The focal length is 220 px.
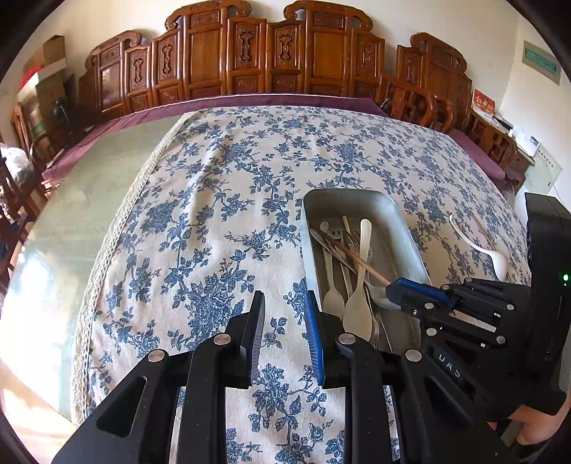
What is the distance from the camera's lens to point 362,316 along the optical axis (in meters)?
0.204

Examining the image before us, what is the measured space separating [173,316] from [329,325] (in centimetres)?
18.9

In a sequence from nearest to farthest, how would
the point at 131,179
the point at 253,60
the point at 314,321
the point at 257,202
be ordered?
the point at 314,321 → the point at 257,202 → the point at 131,179 → the point at 253,60

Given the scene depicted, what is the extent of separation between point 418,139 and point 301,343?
26.26 inches

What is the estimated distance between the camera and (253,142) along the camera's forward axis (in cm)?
42.8

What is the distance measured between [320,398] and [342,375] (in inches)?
5.69

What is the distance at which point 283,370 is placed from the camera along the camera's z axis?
0.184 meters

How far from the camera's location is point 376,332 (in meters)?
0.205

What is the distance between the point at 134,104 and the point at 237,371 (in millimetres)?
1618

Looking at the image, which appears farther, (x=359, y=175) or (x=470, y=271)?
(x=359, y=175)

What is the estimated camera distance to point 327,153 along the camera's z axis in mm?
412

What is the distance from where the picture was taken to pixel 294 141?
43.5cm

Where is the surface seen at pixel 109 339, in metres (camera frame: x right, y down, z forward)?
(-0.207, 0.114, 0.178)

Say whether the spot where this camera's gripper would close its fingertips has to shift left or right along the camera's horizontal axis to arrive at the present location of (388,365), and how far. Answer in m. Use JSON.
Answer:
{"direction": "right", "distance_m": 0.039}

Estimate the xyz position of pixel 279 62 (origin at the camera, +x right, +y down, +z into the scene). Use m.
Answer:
(-0.029, -1.009, 0.927)

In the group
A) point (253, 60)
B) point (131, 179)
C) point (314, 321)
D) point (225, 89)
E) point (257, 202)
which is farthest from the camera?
point (225, 89)

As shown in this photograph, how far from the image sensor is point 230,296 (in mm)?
229

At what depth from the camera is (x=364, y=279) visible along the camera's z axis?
0.232 meters

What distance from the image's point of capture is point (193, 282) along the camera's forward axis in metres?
0.234

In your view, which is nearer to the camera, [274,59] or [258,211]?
[258,211]

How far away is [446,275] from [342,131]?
409 millimetres

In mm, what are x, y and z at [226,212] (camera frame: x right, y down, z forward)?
(-83, -43, 303)

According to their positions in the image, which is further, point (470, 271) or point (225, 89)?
point (225, 89)

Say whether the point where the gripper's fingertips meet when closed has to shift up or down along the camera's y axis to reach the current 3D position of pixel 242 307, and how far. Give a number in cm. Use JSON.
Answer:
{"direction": "down", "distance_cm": 3.3}

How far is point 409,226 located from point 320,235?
0.156m

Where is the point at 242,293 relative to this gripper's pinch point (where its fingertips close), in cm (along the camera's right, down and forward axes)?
(-4.6, 2.1, 10.1)

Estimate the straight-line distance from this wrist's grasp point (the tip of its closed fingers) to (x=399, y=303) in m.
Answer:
0.100
